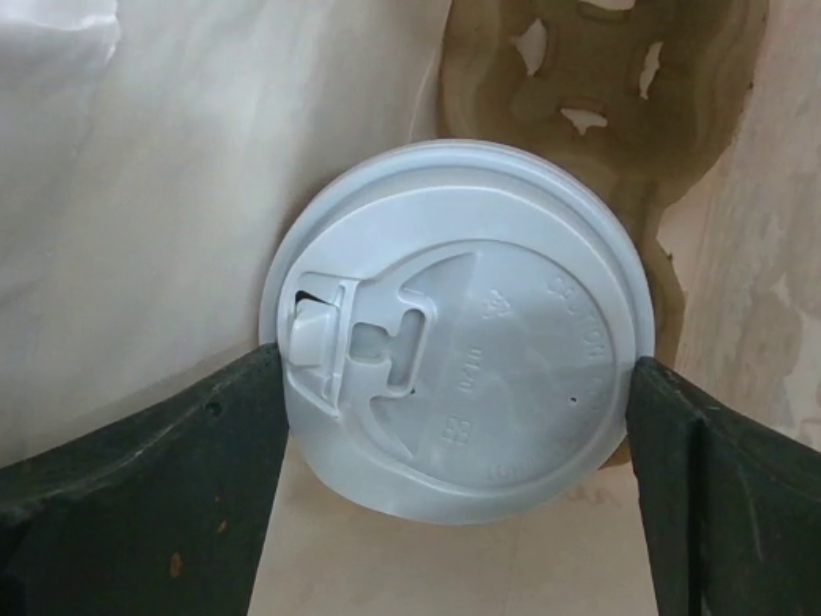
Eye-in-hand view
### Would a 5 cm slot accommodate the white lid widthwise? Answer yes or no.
no

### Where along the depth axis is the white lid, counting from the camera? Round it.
14 cm

